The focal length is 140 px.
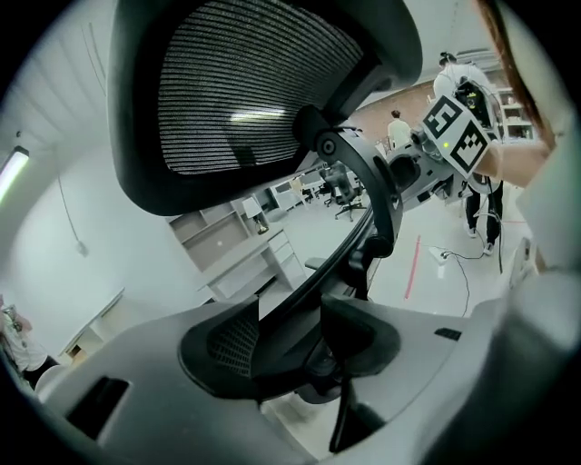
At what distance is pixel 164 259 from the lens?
1.02 metres

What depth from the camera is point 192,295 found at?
3.865ft

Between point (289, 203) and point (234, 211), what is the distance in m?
3.85

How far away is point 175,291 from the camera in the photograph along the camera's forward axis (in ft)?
3.53

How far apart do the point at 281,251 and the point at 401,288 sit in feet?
3.78

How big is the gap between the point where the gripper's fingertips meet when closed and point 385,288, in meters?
1.32

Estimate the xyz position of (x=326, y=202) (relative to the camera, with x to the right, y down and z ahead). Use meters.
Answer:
(1.021, -0.804, 3.795)

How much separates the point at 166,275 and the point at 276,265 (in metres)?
1.13

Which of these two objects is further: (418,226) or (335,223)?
(335,223)

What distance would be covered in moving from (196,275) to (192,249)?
25.8 centimetres

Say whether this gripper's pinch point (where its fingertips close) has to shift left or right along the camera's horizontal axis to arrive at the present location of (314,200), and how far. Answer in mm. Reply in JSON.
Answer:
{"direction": "right", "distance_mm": 803}

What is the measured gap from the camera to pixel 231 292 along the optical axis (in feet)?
4.34

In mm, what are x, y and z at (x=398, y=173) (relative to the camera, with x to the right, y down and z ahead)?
(188, -102, 193)

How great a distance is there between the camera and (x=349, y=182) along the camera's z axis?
6.734 feet

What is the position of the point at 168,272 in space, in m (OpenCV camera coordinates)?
(-1.185, 0.407, 1.038)

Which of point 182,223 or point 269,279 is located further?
point 269,279

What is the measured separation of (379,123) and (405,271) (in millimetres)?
5057

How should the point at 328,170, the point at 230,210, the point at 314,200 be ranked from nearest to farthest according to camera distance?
1. the point at 230,210
2. the point at 328,170
3. the point at 314,200

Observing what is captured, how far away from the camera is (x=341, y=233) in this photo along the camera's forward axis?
83.37 inches

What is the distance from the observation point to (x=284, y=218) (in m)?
4.30

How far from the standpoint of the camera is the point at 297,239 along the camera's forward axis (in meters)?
2.60

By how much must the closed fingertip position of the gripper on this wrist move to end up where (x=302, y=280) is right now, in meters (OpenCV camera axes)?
(0.137, 0.531, 1.459)

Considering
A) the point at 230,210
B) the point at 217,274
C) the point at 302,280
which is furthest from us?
the point at 302,280

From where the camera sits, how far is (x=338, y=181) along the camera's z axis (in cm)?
215.2

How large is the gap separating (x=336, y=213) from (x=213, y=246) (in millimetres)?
2317

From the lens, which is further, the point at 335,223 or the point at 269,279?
the point at 335,223

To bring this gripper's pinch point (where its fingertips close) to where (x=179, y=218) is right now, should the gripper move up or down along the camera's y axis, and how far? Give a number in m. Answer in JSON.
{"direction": "up", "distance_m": 0.170}
